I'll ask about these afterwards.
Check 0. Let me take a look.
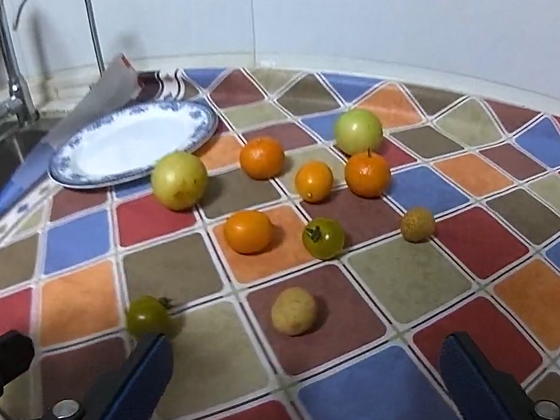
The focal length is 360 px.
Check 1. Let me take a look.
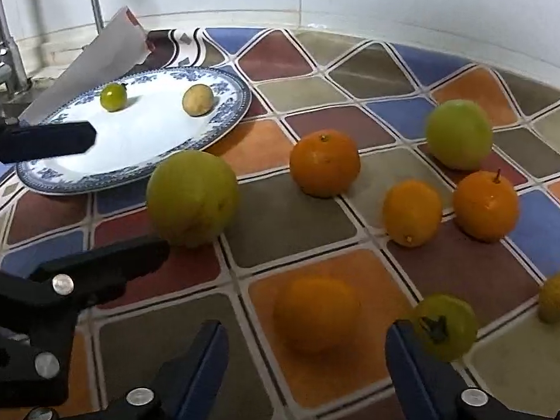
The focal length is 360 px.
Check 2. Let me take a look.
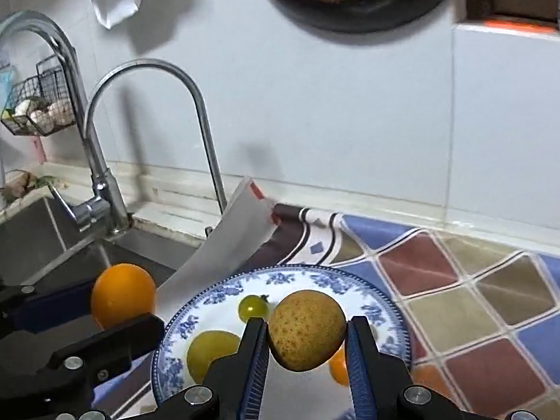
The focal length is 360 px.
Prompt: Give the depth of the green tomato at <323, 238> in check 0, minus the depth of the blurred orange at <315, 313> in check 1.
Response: 11.0 centimetres.

